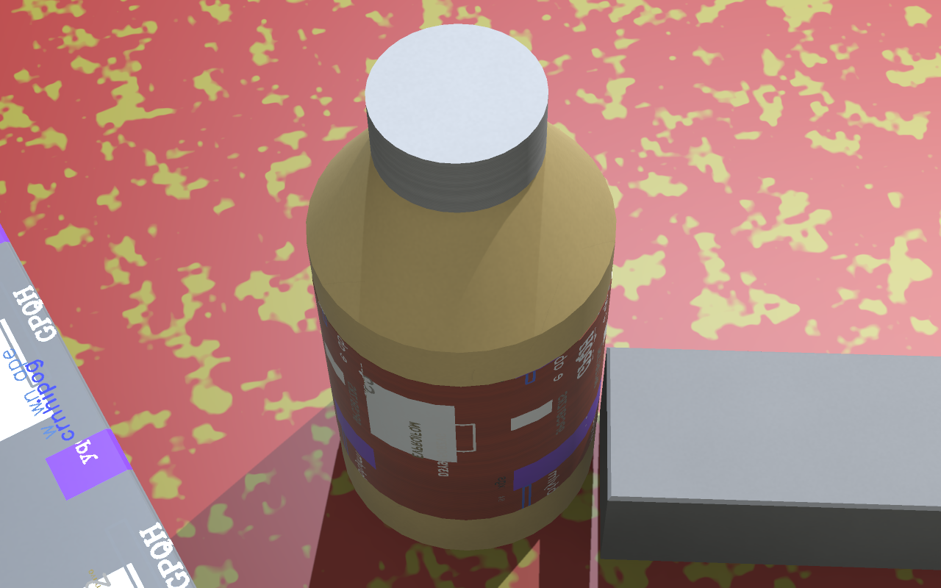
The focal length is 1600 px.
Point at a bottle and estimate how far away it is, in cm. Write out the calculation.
Pixel: (463, 292)
Edge pixels: (317, 311), (612, 262)
Size in pixels = √((612 - 317)² + (311 - 262)²) = 299 px
True size ≈ 5.5 cm
Depth = focal length × true size / size in pixels = 1600 × 5.5 / 299 = 29.4 cm
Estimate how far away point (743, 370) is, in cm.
33.2
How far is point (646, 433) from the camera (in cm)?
32.4
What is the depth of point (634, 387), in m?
0.330
